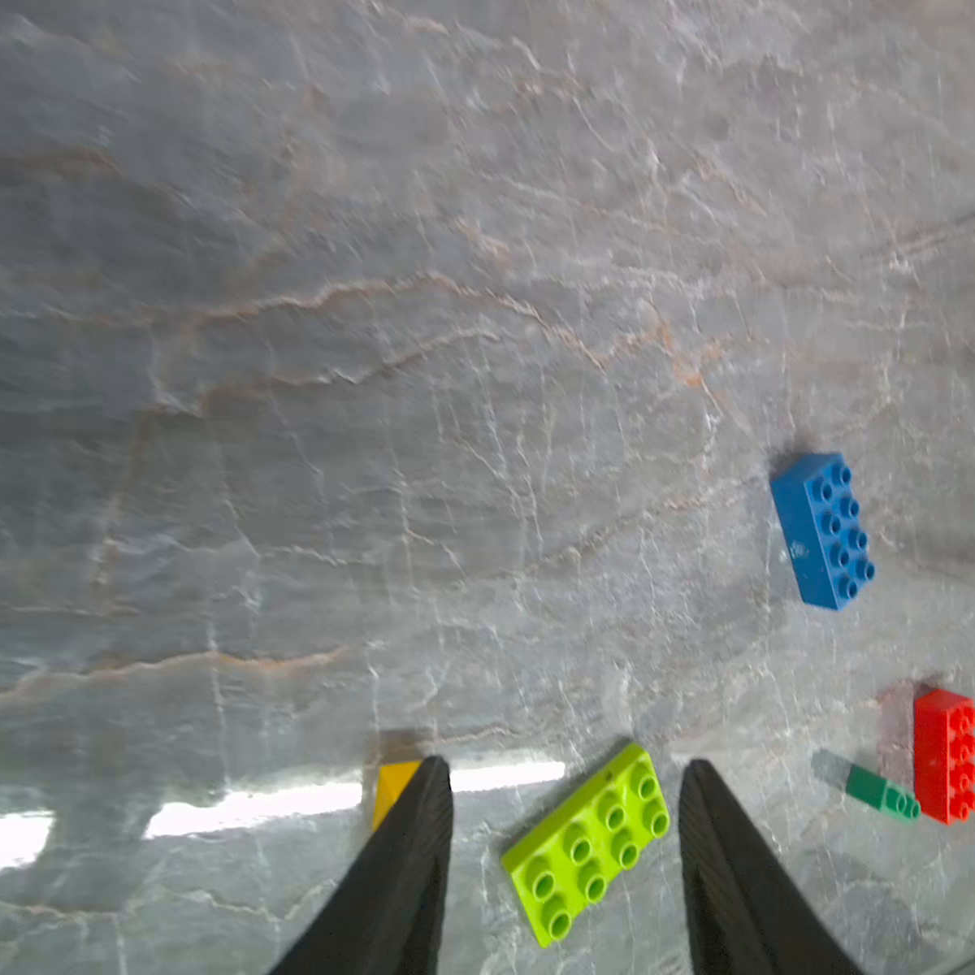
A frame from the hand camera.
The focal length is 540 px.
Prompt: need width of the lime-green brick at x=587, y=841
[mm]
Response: Roughly 35mm

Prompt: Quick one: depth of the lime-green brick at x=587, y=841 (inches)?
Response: Roughly 7.6in

